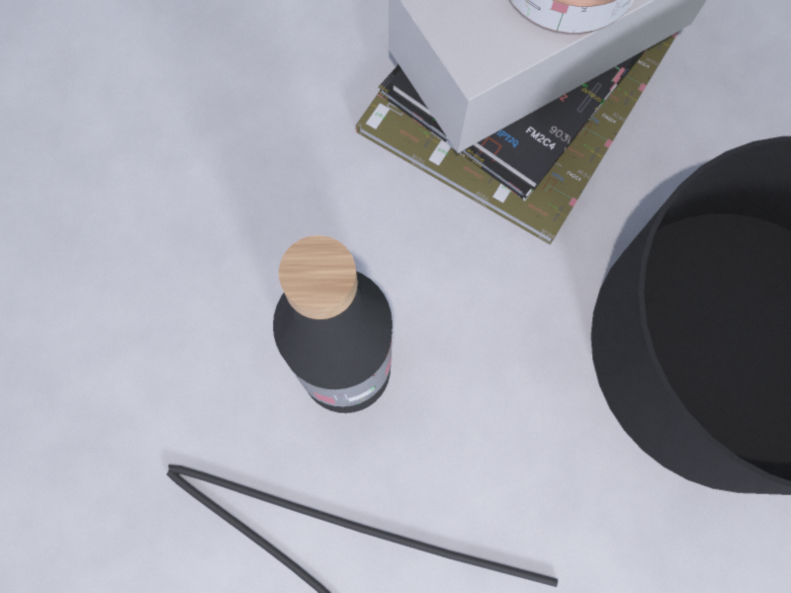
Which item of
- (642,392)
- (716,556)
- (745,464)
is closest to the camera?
(745,464)

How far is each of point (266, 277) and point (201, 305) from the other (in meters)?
0.048

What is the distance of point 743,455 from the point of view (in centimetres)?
51.7

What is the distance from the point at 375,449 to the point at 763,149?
29.8 cm

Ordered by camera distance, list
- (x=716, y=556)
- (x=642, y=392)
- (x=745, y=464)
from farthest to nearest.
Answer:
(x=716, y=556), (x=642, y=392), (x=745, y=464)

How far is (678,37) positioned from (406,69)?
21.7cm

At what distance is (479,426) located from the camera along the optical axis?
1.719 feet

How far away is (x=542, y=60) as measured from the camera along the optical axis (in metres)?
0.472

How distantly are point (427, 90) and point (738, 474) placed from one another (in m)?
0.299

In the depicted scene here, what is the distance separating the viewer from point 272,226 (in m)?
0.557

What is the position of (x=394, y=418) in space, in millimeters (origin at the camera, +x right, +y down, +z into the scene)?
(-1, 80, 525)

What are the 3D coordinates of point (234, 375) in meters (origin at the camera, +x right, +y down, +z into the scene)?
(-0.107, 0.052, 0.530)

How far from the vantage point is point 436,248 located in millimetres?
554

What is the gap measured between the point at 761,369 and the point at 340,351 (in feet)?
1.040

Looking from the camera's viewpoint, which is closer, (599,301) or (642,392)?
(642,392)

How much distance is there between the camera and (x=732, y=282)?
54.7cm

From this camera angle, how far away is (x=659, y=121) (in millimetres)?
581

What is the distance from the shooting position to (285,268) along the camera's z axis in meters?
0.309

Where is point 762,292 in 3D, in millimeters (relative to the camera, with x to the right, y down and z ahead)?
(251, -3, 545)

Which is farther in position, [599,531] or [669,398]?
[599,531]

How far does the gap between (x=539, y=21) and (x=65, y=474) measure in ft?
1.342

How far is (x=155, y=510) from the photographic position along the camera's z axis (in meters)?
0.508
